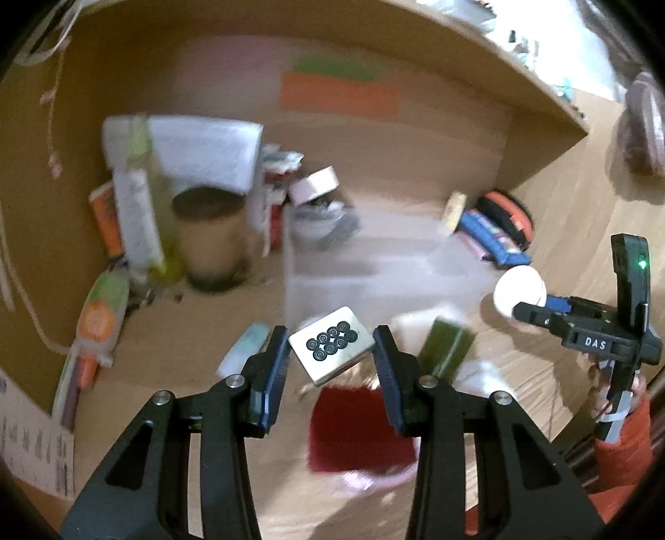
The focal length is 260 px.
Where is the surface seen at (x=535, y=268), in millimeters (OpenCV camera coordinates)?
(436, -4, 425)

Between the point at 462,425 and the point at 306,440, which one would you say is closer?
the point at 462,425

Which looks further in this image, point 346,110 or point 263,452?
point 346,110

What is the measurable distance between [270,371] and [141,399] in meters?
0.210

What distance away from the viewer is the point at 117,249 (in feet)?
0.928

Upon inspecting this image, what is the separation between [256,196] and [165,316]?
0.661 feet

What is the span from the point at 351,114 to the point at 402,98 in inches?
4.12

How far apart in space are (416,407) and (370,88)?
1.517 ft

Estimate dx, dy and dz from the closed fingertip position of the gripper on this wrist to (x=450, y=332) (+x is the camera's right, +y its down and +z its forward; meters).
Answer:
(0.095, 0.016, 0.056)

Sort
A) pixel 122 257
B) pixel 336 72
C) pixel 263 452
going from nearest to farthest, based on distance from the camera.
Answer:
pixel 263 452 → pixel 122 257 → pixel 336 72

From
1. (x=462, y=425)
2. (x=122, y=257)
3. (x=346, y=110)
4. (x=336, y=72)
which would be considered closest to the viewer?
(x=462, y=425)

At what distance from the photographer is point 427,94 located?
376mm

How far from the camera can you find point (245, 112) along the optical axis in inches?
13.68

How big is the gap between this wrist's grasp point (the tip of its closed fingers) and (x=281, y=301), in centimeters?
20.0

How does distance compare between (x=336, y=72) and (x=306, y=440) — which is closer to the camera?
(x=306, y=440)

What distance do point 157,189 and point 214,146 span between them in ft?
0.310

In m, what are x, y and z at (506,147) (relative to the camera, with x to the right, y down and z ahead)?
(0.418, -0.294, 0.457)

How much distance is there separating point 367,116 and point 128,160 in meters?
0.380

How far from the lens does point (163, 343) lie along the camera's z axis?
9.23 inches

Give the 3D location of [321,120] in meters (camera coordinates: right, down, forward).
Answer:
(-0.018, -0.255, 0.385)

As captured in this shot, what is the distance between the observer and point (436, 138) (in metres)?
0.436

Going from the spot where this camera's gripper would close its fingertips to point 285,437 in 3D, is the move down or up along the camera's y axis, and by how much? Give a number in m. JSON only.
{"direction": "down", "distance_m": 0.112}

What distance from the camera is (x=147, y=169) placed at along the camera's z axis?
219mm

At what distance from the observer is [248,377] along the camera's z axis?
83 mm

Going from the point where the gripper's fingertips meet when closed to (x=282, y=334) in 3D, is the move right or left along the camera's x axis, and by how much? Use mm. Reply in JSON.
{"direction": "left", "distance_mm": 22}

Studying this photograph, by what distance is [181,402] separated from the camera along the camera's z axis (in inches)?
2.72

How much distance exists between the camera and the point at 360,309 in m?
0.288
